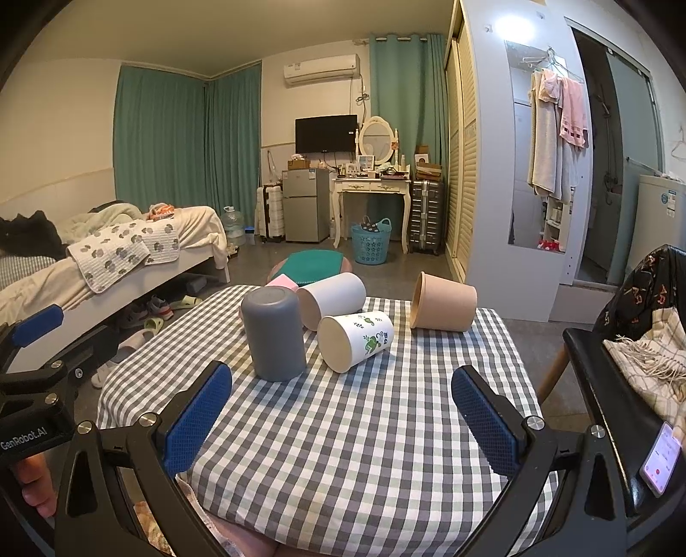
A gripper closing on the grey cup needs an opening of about 0.07 meters.
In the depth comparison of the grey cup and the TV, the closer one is the grey cup.
